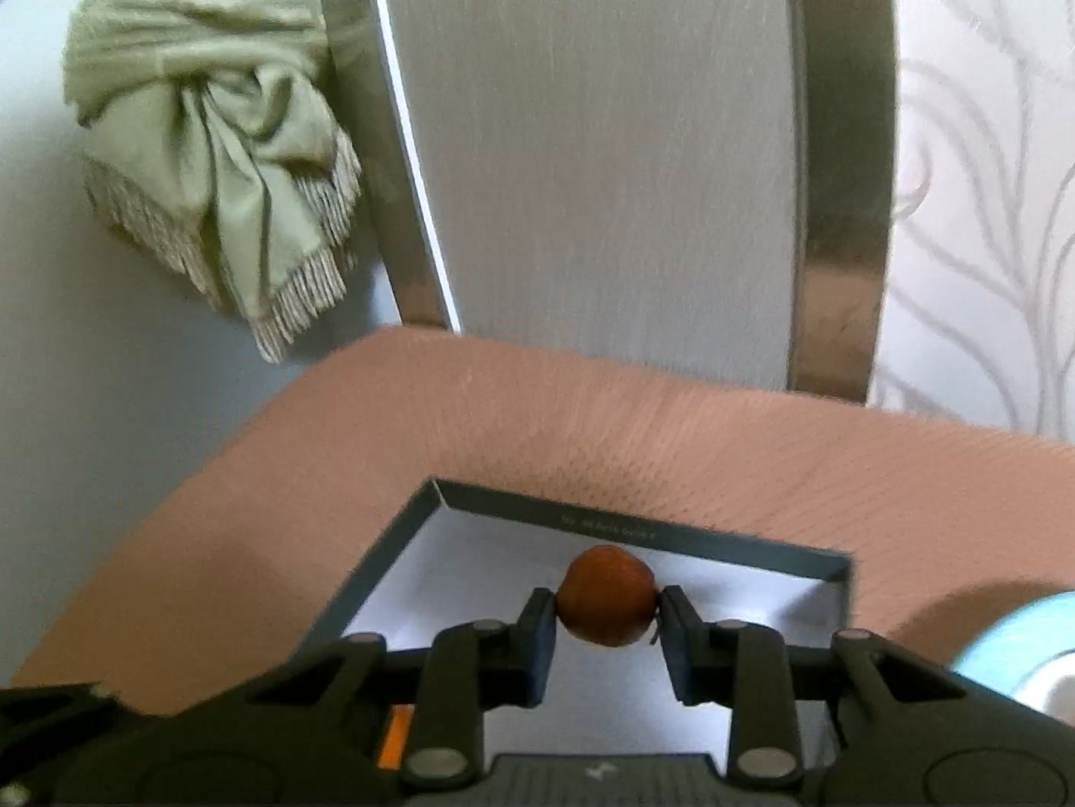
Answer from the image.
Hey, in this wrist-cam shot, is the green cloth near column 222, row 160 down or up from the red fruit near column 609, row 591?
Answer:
up
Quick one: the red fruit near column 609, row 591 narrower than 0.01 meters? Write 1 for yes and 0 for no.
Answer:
0
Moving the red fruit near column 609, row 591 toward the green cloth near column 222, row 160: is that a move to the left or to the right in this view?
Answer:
left
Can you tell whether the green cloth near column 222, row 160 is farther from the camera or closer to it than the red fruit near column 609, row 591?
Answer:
farther
